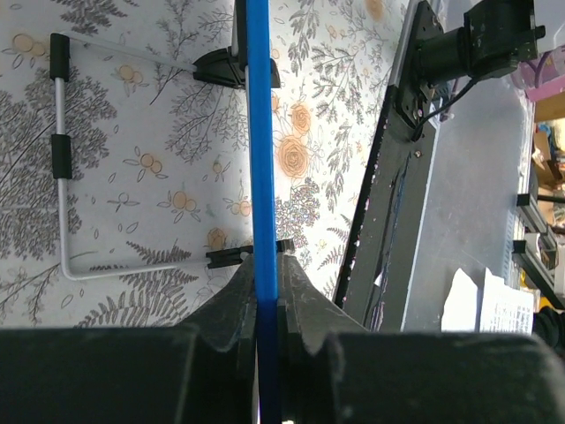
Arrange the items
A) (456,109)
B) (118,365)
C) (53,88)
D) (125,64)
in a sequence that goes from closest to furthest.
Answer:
1. (118,365)
2. (53,88)
3. (125,64)
4. (456,109)

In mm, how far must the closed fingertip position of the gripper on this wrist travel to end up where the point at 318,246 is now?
238

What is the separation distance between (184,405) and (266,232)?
0.212ft

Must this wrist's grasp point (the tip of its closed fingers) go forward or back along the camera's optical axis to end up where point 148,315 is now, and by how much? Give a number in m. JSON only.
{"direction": "forward", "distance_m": 0.110}

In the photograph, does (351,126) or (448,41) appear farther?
(448,41)

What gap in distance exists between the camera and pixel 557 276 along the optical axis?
945 mm

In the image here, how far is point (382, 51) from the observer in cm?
48.8

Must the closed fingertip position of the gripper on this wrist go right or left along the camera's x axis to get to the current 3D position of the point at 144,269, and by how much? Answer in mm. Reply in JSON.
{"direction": "left", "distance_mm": 91}

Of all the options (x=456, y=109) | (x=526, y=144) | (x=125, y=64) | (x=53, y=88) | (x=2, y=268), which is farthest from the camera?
(x=526, y=144)

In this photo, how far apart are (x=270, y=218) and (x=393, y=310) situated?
1.351ft

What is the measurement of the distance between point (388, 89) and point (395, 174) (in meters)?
0.113

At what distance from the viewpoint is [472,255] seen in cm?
64.4

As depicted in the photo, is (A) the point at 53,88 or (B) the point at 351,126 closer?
(A) the point at 53,88

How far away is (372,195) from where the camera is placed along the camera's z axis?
0.450 metres

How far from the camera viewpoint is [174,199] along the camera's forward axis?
278mm

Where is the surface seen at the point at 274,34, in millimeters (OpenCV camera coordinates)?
(-7, -167, 358)

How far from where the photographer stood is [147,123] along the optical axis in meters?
0.268

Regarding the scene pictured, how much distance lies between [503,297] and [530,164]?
408 mm

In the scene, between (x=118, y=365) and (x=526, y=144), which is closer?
(x=118, y=365)

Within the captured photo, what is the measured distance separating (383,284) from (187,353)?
446mm

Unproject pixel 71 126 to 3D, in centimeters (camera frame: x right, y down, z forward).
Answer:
(-13.1, -5.3, 23.4)

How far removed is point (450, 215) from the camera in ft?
1.949

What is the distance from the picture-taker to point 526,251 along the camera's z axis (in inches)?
31.09

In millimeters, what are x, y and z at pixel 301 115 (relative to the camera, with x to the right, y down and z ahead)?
(19, -95, 376)

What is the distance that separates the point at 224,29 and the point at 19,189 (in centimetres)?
20.2

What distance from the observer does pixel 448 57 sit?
494mm

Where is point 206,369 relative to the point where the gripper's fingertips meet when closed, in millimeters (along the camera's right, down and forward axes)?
(-5, -3, -108)
